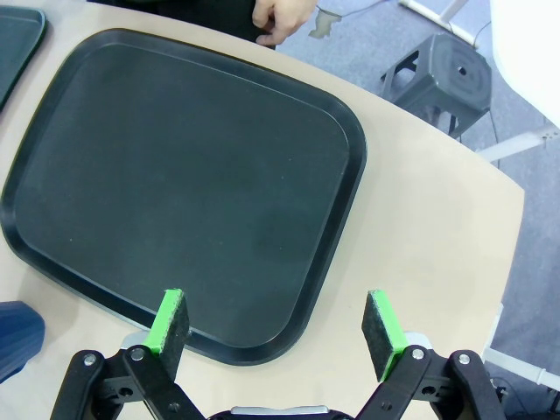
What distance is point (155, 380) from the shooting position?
80 mm

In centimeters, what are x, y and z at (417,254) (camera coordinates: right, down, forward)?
(14.1, 3.8, 30.4)

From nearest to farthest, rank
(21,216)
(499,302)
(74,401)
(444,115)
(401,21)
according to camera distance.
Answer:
(74,401)
(21,216)
(499,302)
(444,115)
(401,21)

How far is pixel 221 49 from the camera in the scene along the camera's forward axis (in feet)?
0.981

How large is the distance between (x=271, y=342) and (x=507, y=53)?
511mm

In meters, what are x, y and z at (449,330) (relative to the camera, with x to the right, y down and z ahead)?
(0.188, 0.126, 0.302)

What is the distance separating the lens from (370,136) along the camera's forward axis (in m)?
0.308

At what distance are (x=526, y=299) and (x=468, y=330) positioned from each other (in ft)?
4.916

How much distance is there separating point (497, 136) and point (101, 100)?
1.696m

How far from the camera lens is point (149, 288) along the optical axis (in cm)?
26.8

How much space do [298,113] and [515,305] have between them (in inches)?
64.87

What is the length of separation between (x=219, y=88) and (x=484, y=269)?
0.353 meters

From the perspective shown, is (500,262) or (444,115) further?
(444,115)

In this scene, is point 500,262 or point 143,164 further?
point 500,262

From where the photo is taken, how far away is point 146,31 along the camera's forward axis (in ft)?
0.955

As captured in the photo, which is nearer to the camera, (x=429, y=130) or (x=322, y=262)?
(x=322, y=262)

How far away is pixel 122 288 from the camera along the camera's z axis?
0.870 feet

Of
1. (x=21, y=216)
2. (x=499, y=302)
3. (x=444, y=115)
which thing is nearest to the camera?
(x=21, y=216)

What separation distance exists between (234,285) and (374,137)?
20.1 centimetres

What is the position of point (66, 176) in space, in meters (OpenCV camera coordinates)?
(-0.216, -0.041, 0.267)

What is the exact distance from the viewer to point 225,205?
0.926 feet

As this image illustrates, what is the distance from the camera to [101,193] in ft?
0.887

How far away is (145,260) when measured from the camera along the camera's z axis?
0.887 ft
